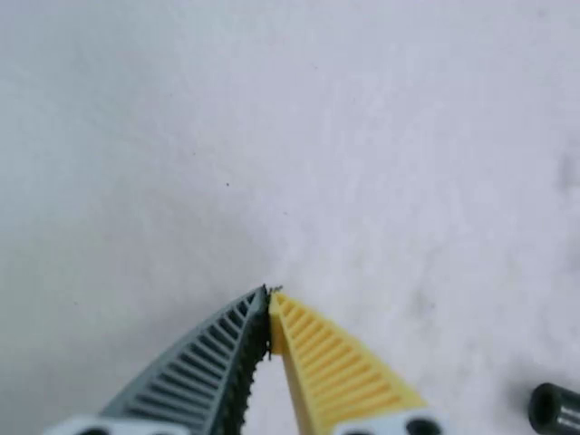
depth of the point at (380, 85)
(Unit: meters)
roughly 0.179 meters
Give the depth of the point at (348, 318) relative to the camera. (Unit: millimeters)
roughly 156 millimeters
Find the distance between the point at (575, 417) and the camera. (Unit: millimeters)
roughly 135 millimeters
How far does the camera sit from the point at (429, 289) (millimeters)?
roughly 159 millimeters
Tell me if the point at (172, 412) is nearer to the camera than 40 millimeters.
no
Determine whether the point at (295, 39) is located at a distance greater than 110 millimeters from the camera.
yes
